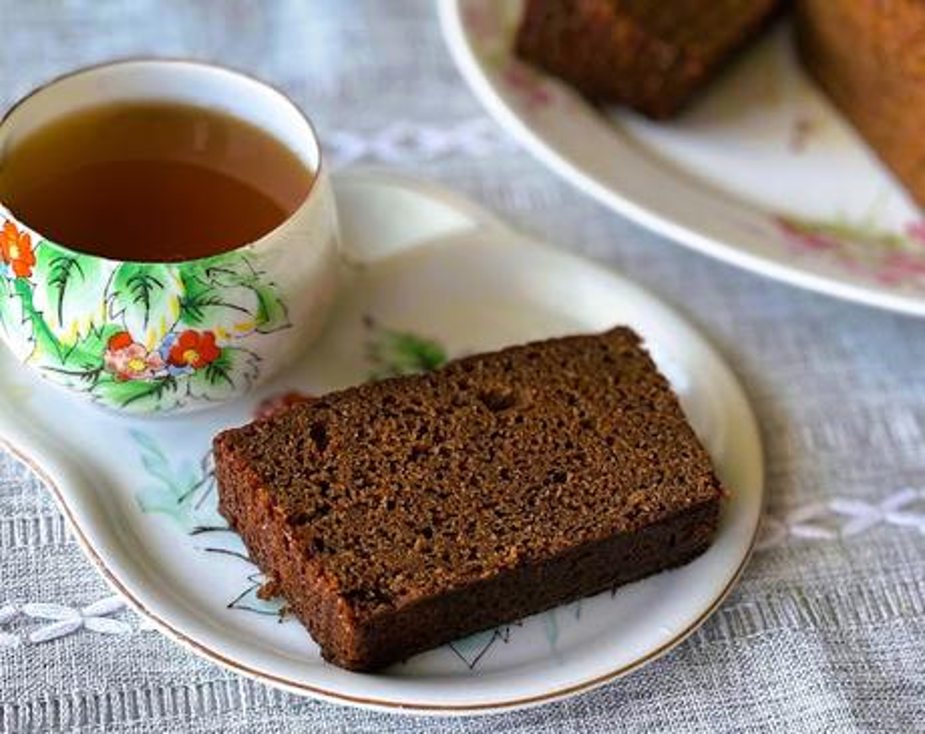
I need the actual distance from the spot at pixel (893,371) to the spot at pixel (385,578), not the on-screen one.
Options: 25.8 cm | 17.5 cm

17.5 cm

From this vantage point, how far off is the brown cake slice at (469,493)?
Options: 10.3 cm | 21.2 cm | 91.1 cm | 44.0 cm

44.0 cm

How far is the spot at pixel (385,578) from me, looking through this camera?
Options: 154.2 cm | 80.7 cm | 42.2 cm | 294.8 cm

42.2 cm

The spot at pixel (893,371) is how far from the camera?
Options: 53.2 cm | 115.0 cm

53.2 cm

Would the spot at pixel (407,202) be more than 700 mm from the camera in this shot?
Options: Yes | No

No

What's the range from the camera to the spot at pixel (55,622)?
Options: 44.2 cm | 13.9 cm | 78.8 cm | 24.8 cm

44.2 cm

